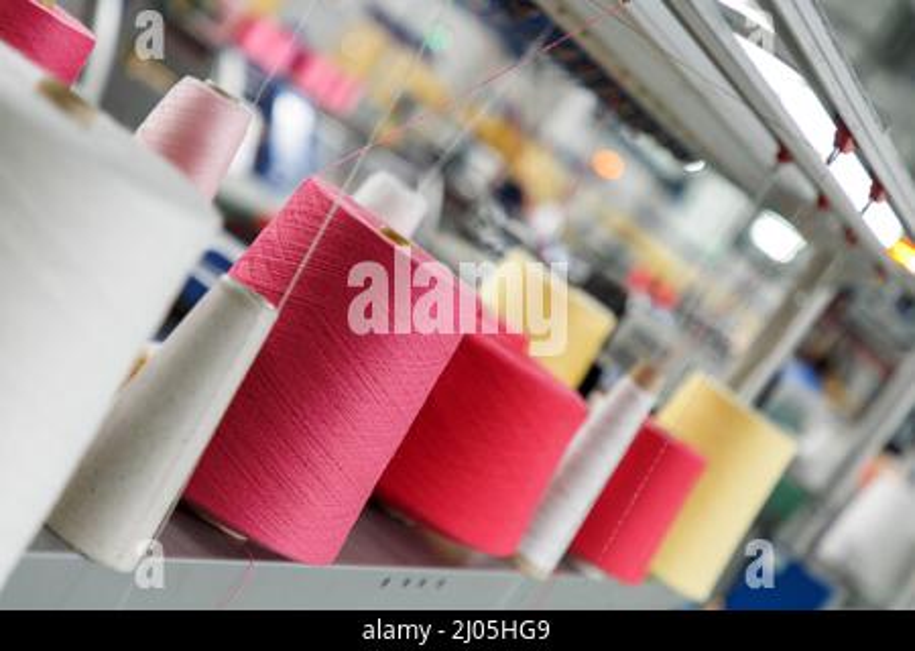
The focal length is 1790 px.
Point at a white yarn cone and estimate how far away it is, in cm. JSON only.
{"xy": [161, 428], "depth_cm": 82.8}
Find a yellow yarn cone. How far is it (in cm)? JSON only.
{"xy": [720, 485], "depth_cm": 159.1}
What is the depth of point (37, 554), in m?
0.798
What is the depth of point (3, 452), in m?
0.681
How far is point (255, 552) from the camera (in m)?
0.955
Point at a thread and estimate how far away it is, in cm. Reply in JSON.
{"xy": [318, 383], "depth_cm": 92.8}
